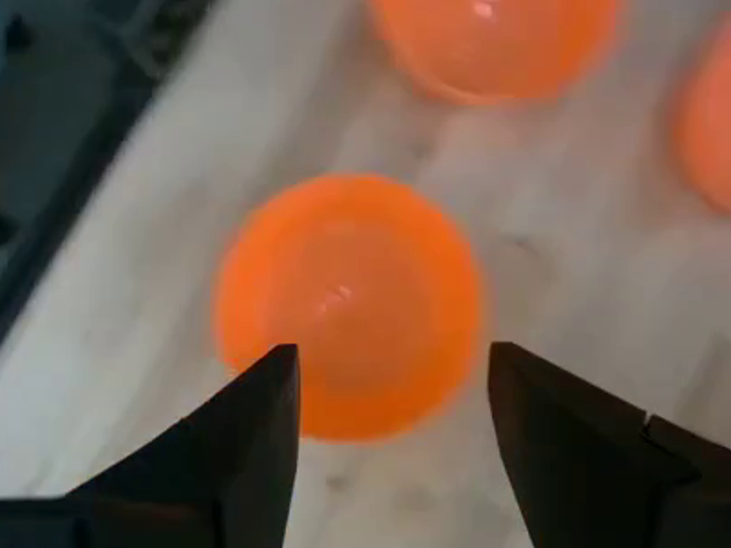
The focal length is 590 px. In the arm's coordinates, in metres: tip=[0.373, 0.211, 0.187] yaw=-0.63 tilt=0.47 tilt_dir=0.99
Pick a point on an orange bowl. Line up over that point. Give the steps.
Orange bowl: pixel (348, 306)
Where the gripper would land: (385, 358)
Gap right in the image ≈ -0.019 m
Gap up in the image ≈ 0.027 m
Image right, in the arm's axes = (cos(yaw), sin(yaw)) = (cos(-0.63), sin(-0.63)) = (0.808, -0.589)
Image up, in the arm's axes = (-sin(yaw), cos(yaw)) = (0.589, 0.808)
Move = gap right · image right + gap up · image up = -0.019 · (0.808, -0.589) + 0.027 · (0.589, 0.808) = (0.001, 0.033) m
New position = tip + move = (0.373, 0.211) + (0.001, 0.033) = (0.374, 0.244) m
Length of the move = √(0.001² + 0.033²) = 0.033 m
Lined up already (within 0.02 m)? 0.033 ≥ 0.02, so no
